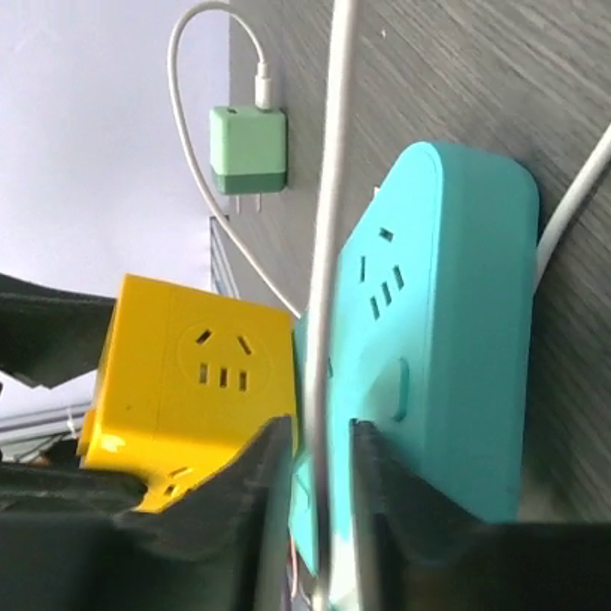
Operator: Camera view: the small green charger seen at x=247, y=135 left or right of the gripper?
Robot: left
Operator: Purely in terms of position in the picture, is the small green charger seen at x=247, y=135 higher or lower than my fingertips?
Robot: higher
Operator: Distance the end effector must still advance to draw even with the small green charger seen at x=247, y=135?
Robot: 21.9 cm
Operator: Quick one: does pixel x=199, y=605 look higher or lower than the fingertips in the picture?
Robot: lower
